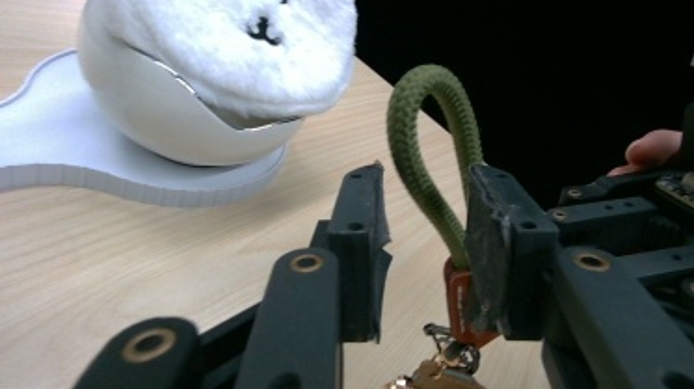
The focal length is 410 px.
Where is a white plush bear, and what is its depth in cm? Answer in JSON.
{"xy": [237, 12], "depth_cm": 22.1}
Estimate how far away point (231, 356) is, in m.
0.069
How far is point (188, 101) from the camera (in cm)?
20.3
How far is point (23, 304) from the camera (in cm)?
17.3
